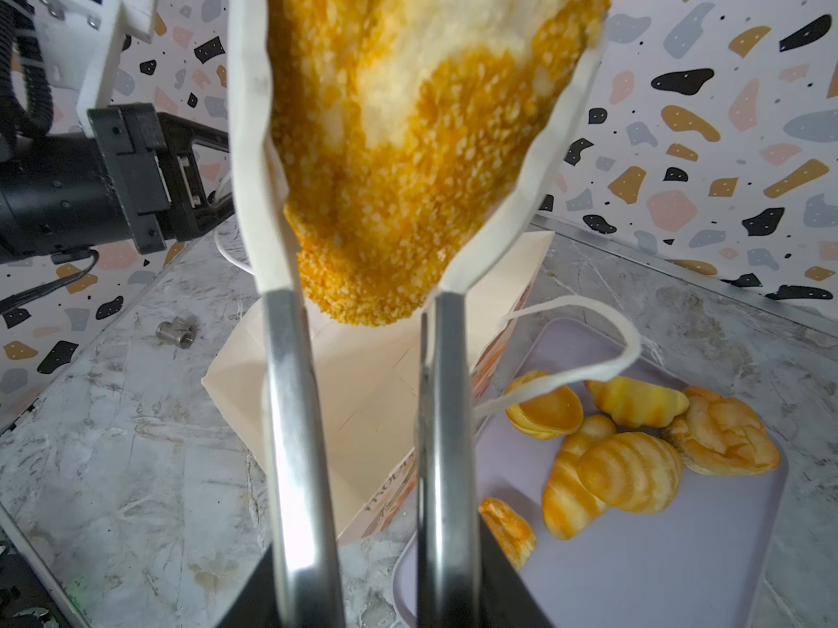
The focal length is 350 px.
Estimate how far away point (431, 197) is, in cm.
8.5
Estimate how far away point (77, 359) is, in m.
0.542
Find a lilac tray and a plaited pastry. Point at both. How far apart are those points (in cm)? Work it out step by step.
Lilac tray: at (672, 568), depth ≈ 34.3 cm
Plaited pastry: at (717, 435), depth ≈ 35.3 cm
Gap across the image ≈ 13.0 cm
Depth gap = 35.3 - 34.3 = 1.0 cm
Straight-line distance = √(gap across the image² + depth gap²) = √(13.0² + 1.0²) = 13.0 cm
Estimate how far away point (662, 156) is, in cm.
43.6
